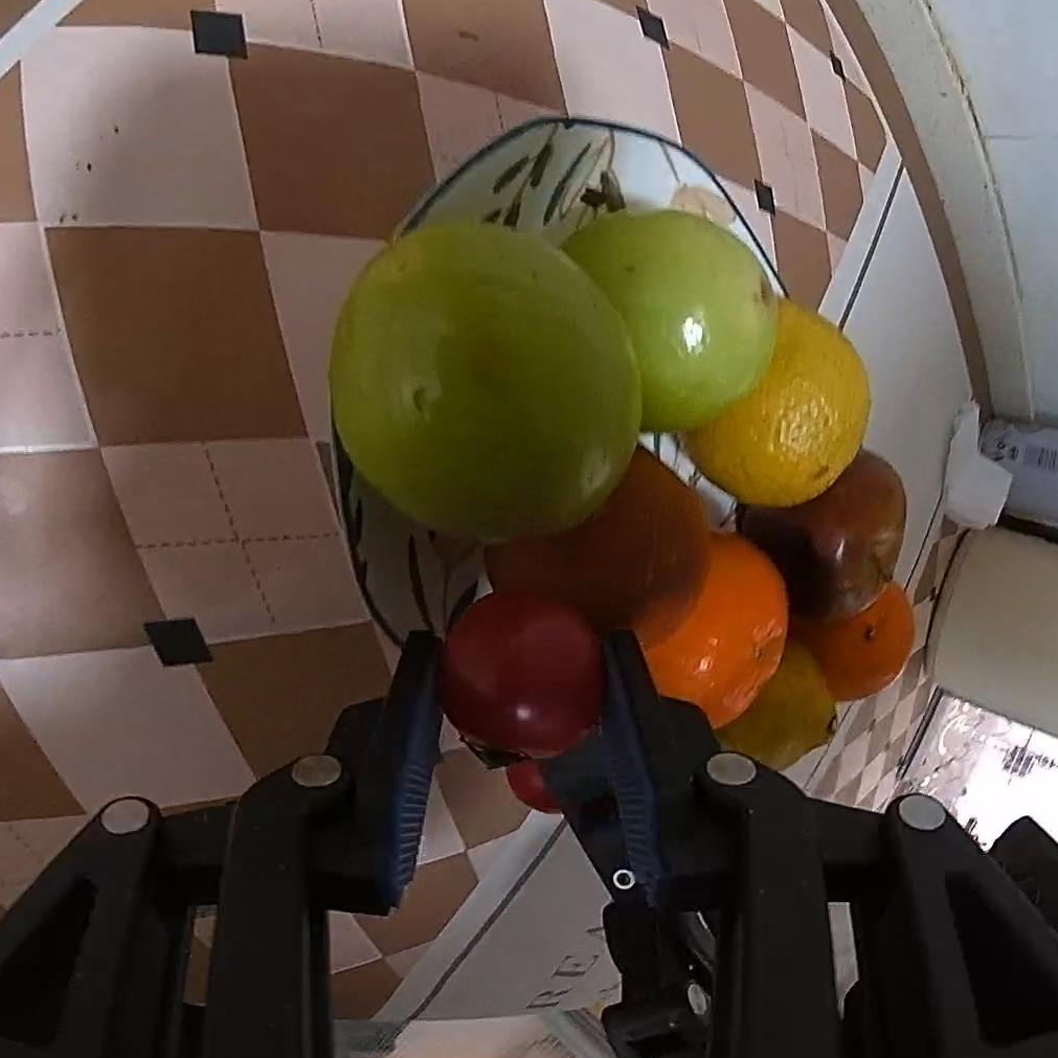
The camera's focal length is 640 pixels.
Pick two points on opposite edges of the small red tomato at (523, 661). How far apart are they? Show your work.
True span ~ 3.0 cm
Opposite edges: (518, 754), (527, 596)
Span in the image = sqrt((527 - 518)**2 + (754 - 596)**2) = 158 px
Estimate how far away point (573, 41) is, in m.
0.17
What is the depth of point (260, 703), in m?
0.15
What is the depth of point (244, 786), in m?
0.15
